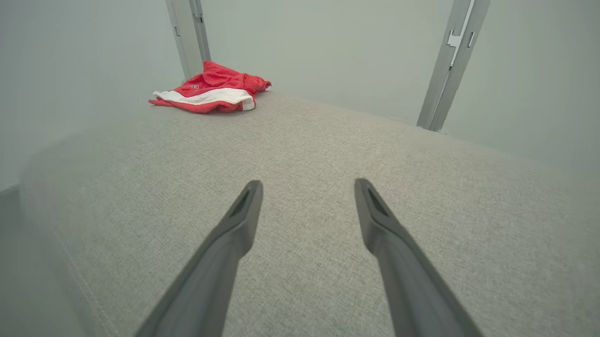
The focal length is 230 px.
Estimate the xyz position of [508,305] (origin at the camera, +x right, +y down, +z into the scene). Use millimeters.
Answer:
(157, 103, 165)

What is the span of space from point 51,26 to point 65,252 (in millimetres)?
864

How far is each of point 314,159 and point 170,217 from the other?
0.183 meters

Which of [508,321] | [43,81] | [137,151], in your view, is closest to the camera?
[508,321]

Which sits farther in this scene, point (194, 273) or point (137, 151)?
point (137, 151)

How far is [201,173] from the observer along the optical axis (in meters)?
0.297

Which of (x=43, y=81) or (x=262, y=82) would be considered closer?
(x=262, y=82)

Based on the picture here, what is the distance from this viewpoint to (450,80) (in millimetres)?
626

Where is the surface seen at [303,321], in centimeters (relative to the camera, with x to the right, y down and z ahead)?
(0.3, 11.2, 16.7)

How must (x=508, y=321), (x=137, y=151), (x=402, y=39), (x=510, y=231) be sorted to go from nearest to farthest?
(x=508, y=321) → (x=510, y=231) → (x=137, y=151) → (x=402, y=39)

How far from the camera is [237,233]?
0.081m

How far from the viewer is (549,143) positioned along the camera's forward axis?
55.9 centimetres

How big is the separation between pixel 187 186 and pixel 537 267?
14.07 inches

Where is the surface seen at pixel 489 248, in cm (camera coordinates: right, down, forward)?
(17.0, 7.2, 20.2)

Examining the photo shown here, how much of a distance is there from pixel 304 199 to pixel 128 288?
0.181 metres

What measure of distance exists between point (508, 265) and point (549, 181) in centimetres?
19.2

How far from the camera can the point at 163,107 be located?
1.609 ft

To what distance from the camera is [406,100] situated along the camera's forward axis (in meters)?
0.705

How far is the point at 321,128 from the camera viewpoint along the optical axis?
1.288 ft

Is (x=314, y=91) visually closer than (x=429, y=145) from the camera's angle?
No

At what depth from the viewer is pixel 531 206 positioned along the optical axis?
0.801 ft

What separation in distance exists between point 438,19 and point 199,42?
986mm

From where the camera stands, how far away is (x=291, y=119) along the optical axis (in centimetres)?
41.8
